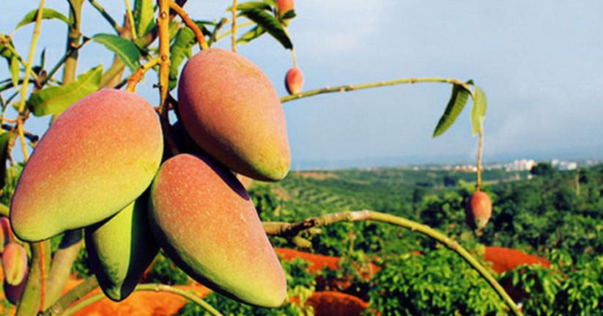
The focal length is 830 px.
**Question:** Which sits further from the lens, the cluster of mango at (164, 185) or the green leaf at (64, 94)?
[A] the green leaf [B] the cluster of mango
**Answer:** A

**Question:** Find out if the ripe mango at (215, 230) is farther than 1 m from the camera
[A] No [B] Yes
**Answer:** A

**Question:** what depth is the mango at (88, 166) at
[A] 0.531 m [B] 0.276 m
**Answer:** A

